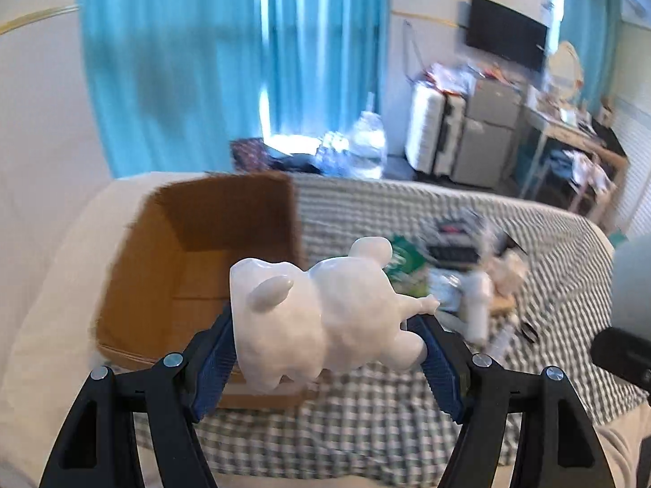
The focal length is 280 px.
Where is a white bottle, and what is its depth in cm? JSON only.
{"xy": [368, 142], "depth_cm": 150.8}
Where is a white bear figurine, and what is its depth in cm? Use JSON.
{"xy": [336, 316], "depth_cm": 8.6}
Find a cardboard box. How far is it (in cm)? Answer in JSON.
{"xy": [169, 287], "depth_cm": 36.2}
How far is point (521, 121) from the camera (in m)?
1.58
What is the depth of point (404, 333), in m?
0.09
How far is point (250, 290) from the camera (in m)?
0.09
